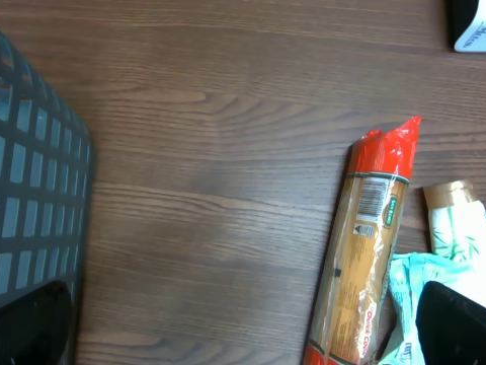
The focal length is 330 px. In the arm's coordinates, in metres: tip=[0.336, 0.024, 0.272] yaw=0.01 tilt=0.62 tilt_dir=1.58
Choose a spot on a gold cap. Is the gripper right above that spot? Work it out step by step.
Gold cap: pixel (448, 194)
Going straight down, the gripper lands at: (237, 255)
Gap right in the image: about 0.223 m
Gap up in the image: about 0.068 m
Image right, in the arm's axes = (cos(yaw), sin(yaw)) = (cos(0.01), sin(0.01)) = (1.000, 0.010)
Image up, in the arm's axes = (-sin(yaw), cos(yaw)) = (-0.010, 1.000)
Move = gap right * image right + gap up * image up = 0.223 * (1.000, 0.010) + 0.068 * (-0.010, 1.000) = (0.222, 0.070) m
Target = tip + move = (0.336, 0.024) + (0.222, 0.070) = (0.558, 0.094) m
Distance to move = sqrt(0.222^2 + 0.070^2) = 0.233 m
Lined up (within 0.02 m)? 0.233 >= 0.02, so no
